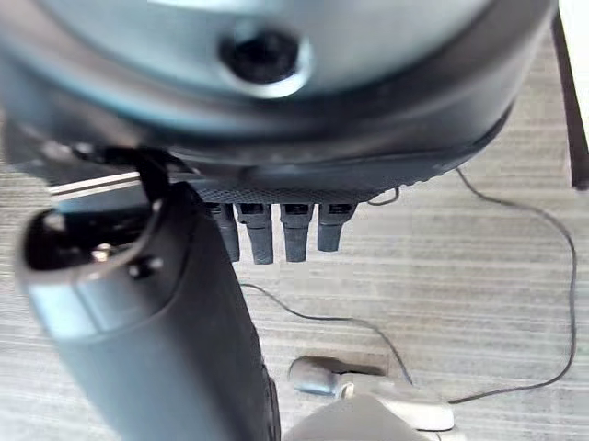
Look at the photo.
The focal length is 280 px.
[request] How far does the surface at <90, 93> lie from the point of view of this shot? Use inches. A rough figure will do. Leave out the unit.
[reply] 2
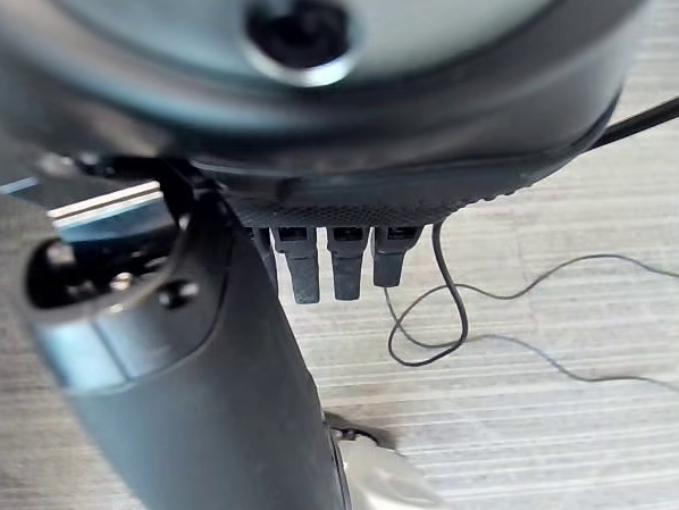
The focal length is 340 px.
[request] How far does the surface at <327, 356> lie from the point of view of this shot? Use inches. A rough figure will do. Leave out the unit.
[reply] 25
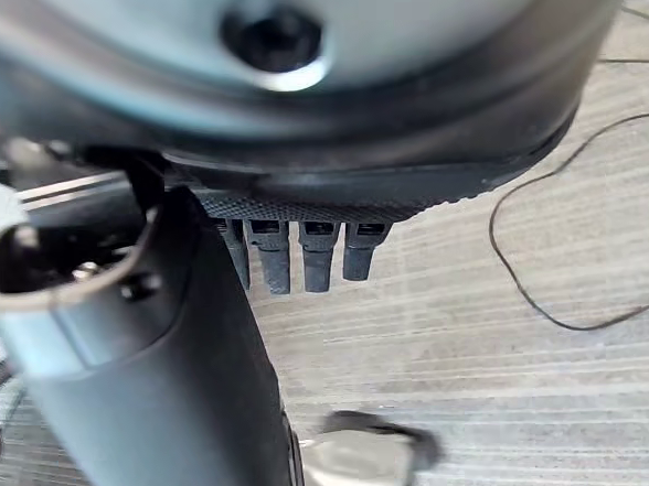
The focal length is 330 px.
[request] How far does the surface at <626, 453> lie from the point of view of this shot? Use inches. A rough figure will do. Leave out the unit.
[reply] 18
